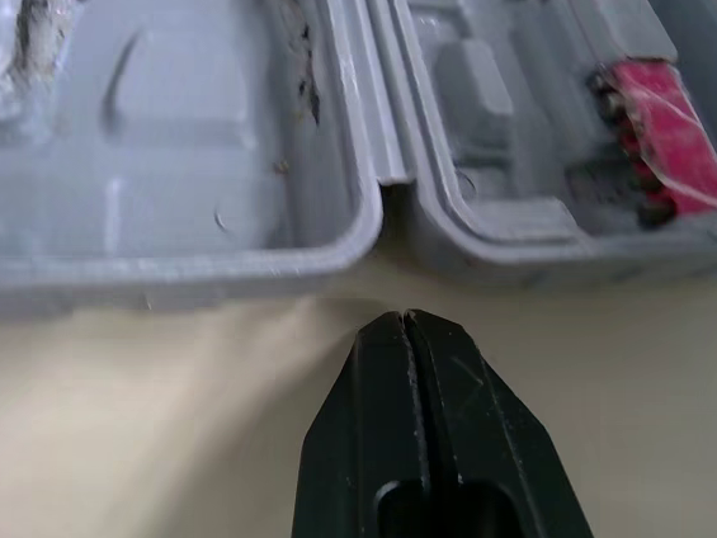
depth of the spot at pixel (213,48) = 4 inches
camera range to the spot at pixel (10,104) = 4 inches
Distance (the spot at pixel (461,268), the spot at pixel (696,215)) = 2 inches
the spot at pixel (151,402) distance from lens = 3 inches
camera range to the spot at pixel (696,215) = 4 inches
distance camera to the spot at pixel (461,268) = 4 inches
d(the spot at pixel (300,5), the spot at pixel (213,48)) = 1 inch
